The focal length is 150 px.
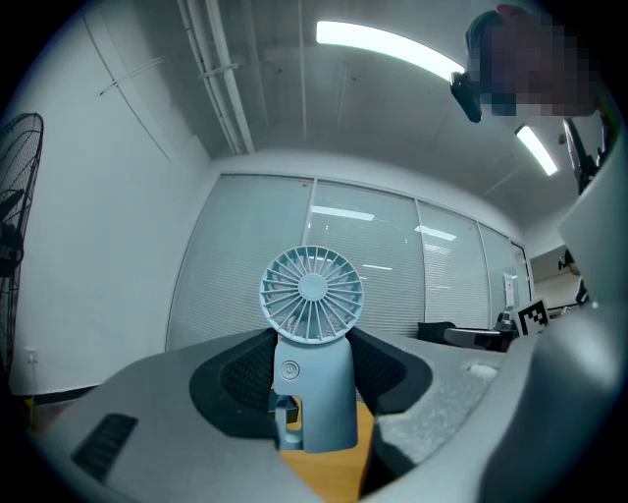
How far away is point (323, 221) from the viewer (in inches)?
50.54

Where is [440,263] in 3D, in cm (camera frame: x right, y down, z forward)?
(124.0, 11.6, 119.4)

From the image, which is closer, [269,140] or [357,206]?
[357,206]

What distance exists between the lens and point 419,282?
113.0cm

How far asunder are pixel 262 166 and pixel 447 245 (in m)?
2.209

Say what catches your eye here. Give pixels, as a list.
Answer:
- fan (311, 295)

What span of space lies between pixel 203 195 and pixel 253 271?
3.548 ft

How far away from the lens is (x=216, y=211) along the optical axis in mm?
1306

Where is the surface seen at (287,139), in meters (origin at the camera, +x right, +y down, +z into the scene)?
(-0.350, -1.497, 1.671)

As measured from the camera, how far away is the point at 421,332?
88.4 centimetres

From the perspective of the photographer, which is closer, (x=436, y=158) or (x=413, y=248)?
(x=413, y=248)

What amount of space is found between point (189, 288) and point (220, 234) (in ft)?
1.828

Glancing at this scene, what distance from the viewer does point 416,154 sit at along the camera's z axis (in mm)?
1711

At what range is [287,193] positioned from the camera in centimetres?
138.5

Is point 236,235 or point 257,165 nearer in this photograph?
point 236,235

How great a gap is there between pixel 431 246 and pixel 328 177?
4.129 ft

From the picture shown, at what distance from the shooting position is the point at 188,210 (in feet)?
4.207

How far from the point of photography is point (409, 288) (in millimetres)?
1112
